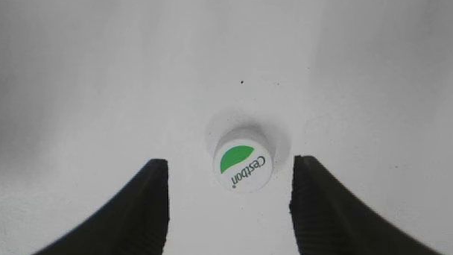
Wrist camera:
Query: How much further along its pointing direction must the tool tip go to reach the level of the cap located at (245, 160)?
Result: 2 inches
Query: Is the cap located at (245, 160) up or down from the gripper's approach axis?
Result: down
